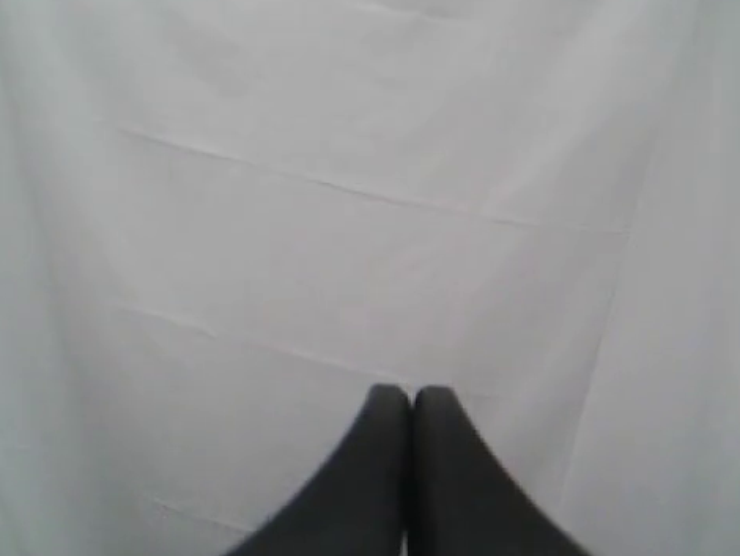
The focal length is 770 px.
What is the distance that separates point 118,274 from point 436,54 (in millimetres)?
464

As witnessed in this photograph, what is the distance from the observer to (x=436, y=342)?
93.9 centimetres

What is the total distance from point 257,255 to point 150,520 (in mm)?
416

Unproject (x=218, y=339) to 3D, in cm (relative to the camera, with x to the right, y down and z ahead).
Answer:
(-18.9, 7.6, 97.9)

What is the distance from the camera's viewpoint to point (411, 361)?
0.952m

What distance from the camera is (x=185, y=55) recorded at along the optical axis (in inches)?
34.26

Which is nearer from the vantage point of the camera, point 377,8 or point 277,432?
point 377,8

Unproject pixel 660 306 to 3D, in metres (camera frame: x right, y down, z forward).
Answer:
(0.326, 0.032, 0.866)

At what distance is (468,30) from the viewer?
82.1 centimetres

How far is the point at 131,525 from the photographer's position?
1.082m

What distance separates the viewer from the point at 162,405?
1015 mm

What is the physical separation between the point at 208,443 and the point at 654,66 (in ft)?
2.322

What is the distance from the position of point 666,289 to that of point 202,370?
0.568 meters

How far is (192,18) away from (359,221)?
0.291m

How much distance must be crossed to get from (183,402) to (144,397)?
5.1 cm

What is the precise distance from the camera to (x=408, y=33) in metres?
0.830

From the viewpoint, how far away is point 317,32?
84.3cm

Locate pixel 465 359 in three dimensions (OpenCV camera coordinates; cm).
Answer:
(11.5, 9.9, 93.8)

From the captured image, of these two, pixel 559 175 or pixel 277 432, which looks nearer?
pixel 559 175

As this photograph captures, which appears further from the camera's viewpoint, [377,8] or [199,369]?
[199,369]

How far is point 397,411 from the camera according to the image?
108mm
